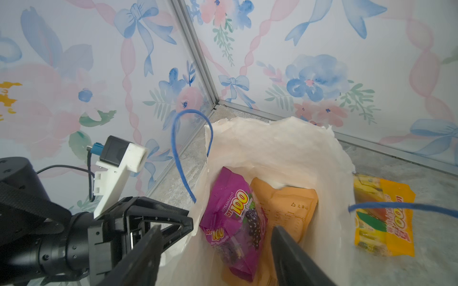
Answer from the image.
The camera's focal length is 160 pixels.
### For a robot that picked up the purple packet seen at (232, 224), which way would it carry it to reach the yellow pack seen at (384, 234), left or right in the frame?
Right.

### Should the gripper move down or up in the image if it needs to close in on the yellow pack seen at (384, 234)?
Down.

